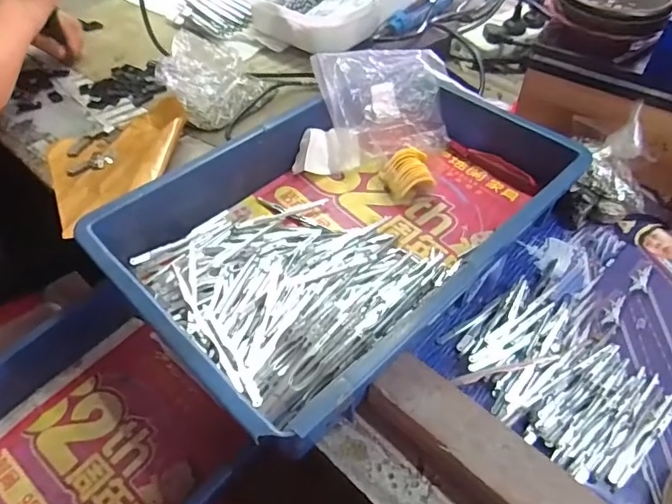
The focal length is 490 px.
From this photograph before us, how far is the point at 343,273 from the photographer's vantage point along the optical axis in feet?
1.55

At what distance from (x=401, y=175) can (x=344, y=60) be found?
0.15 m

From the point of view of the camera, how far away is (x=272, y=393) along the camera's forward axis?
37.0 centimetres

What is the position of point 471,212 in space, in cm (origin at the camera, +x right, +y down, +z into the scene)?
(15.4, -4.5, 54.7)

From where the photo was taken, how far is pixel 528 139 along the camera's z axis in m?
0.57

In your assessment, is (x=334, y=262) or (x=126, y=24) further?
(x=126, y=24)

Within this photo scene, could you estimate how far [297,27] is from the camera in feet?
2.46

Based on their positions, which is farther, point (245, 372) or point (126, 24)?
point (126, 24)

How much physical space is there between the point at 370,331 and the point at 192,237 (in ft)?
0.76

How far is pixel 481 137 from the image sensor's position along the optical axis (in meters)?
0.61

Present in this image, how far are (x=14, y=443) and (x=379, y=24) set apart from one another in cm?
75.8

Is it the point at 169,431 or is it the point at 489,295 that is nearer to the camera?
the point at 489,295

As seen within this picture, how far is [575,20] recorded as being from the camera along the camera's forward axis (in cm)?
53.6

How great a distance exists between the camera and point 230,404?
0.33 metres

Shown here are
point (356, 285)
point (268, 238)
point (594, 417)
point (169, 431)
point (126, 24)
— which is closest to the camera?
point (594, 417)

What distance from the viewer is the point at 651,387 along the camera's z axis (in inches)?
15.90

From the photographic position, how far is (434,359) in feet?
1.42

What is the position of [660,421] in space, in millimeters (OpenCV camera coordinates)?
(264, 138, 388)

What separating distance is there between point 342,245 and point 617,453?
0.29 metres

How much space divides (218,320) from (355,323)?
11.8 cm

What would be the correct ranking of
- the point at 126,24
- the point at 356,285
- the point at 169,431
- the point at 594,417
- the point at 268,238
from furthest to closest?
1. the point at 126,24
2. the point at 169,431
3. the point at 268,238
4. the point at 356,285
5. the point at 594,417

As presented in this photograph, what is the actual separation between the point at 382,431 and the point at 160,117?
493 millimetres

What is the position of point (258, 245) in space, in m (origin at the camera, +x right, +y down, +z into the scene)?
(-0.079, -0.007, 0.497)
